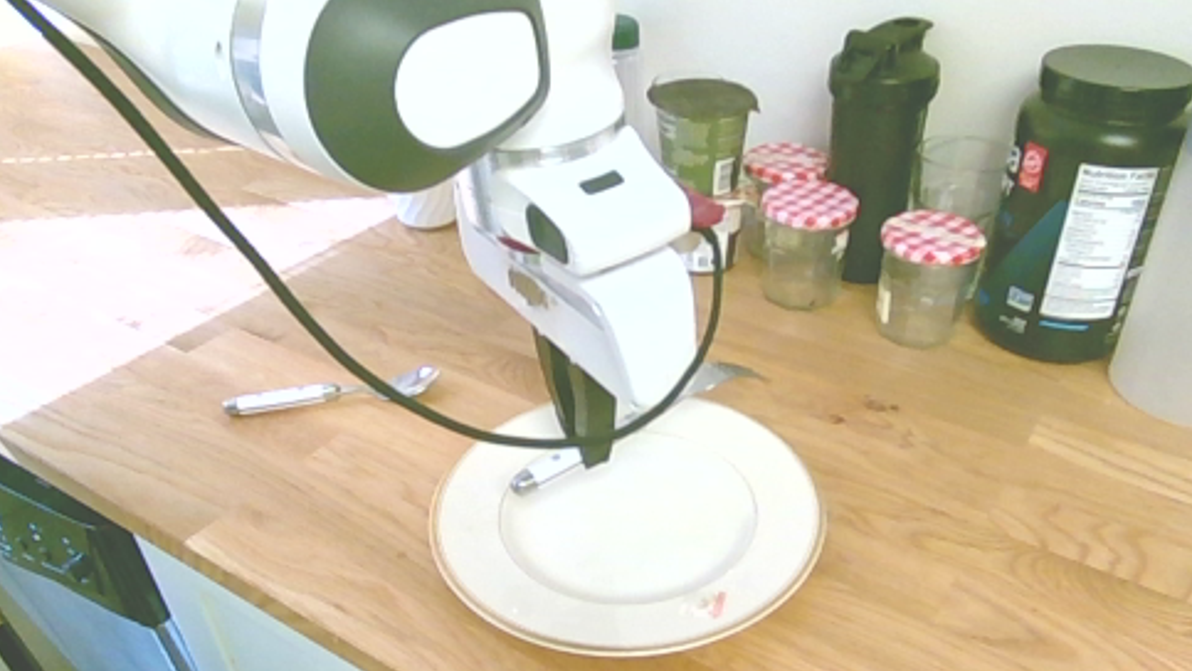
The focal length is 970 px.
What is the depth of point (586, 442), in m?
0.588
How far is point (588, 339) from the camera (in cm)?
49.7
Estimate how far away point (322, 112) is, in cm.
35.3
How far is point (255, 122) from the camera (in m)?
0.384
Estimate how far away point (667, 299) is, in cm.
45.8
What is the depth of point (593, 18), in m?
0.422
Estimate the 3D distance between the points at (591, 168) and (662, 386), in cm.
10.8
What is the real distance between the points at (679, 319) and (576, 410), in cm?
13.0
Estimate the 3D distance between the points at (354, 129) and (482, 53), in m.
0.056
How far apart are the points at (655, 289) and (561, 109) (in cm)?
9.0
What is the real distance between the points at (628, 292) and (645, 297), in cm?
0.9
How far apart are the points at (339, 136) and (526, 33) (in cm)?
8.3
